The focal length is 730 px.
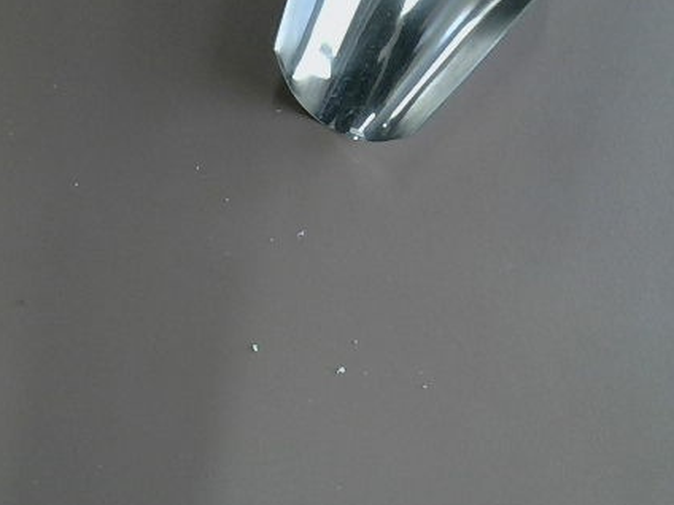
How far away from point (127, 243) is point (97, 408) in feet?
0.249

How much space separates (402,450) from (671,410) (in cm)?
12.1

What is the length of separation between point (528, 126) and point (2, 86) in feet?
0.760

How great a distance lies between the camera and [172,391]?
12.87 inches

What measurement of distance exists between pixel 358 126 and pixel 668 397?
18.3 centimetres

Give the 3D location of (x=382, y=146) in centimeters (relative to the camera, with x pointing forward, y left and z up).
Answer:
(32.5, -2.0, 4.6)

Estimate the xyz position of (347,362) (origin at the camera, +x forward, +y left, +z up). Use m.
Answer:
(0.327, -0.005, -0.049)

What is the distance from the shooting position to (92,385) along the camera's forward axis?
0.327 metres

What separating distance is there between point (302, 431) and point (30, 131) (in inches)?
7.08

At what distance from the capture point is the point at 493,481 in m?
0.328

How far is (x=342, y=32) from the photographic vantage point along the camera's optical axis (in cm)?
30.7

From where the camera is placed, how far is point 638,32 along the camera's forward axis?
12.78 inches

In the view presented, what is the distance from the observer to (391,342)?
1.072 ft

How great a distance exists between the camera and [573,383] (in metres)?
0.327

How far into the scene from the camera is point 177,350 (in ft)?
1.071

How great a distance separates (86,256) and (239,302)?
0.233 ft

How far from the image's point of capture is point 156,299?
0.326 meters

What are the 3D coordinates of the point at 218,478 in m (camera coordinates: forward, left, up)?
(0.328, 0.054, -0.103)
